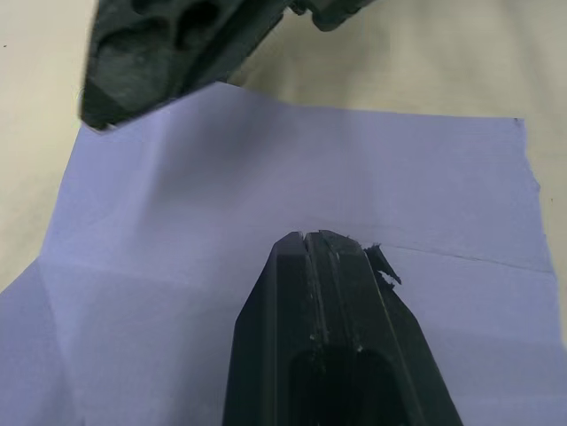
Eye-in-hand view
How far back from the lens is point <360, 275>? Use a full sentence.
The camera's distance to point <360, 275> comes out to 6.7 centimetres.
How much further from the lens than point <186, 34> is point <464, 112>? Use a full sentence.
The depth of point <464, 112> exceeds that of point <186, 34> by 5.4 centimetres.
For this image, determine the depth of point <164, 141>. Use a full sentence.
Relative to the camera, point <164, 141> sits at a depth of 11.4 centimetres.
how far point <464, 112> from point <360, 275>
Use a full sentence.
Measured in 3D, the distance from point <464, 112> to point <360, 275> is 8.6 centimetres.
